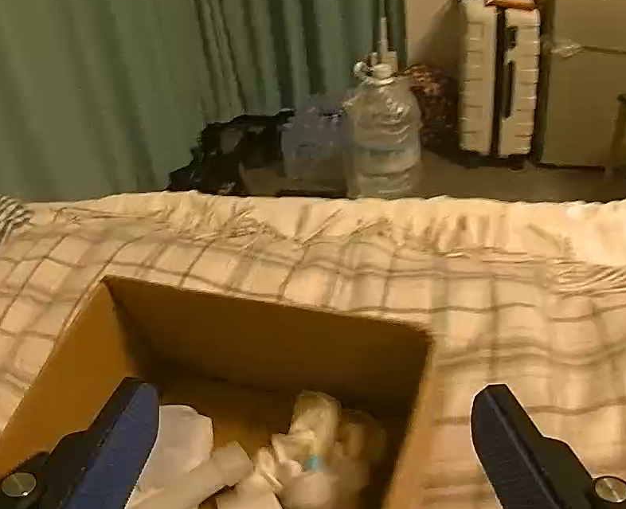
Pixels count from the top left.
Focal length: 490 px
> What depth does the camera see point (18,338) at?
About 15.7 inches
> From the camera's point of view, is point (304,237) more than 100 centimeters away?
No
